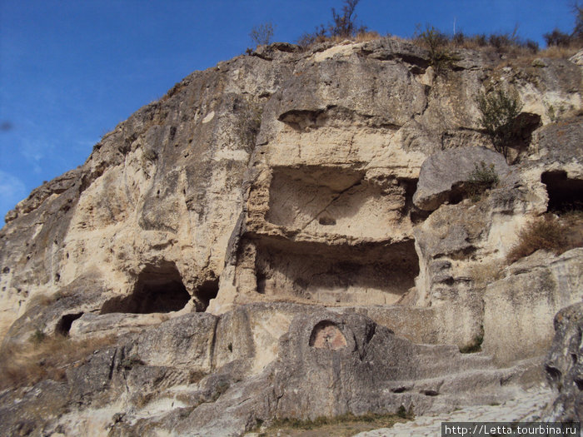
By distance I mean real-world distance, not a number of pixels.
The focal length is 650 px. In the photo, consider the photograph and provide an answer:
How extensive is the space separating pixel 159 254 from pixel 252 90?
190 inches

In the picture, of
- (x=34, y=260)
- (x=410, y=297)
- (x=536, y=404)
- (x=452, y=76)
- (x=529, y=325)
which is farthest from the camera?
(x=34, y=260)

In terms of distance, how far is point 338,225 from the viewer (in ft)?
47.3

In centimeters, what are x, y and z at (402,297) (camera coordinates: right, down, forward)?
(235, 167, 1380)

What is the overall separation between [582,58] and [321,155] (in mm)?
6447

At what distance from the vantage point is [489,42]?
17547mm

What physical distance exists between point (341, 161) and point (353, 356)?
245 inches

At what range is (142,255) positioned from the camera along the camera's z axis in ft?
51.5

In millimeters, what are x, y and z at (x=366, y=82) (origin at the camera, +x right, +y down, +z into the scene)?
(1652, -3008, 14484)

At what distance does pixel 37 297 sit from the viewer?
59.8ft

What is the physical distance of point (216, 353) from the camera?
36.7 feet

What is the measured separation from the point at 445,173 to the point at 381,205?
2025 millimetres

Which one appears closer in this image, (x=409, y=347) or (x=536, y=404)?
(x=536, y=404)

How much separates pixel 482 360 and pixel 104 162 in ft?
44.4

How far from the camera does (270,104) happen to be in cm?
1486

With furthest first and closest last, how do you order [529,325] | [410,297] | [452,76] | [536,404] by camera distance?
[452,76], [410,297], [529,325], [536,404]

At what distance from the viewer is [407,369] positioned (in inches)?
357

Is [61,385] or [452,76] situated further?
[452,76]

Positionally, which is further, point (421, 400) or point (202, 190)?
point (202, 190)

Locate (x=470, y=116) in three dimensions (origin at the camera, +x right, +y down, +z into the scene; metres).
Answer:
(4.04, -2.30, 14.78)

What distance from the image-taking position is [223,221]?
14734mm

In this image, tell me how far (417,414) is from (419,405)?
0.50ft

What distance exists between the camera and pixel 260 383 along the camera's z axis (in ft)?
30.2
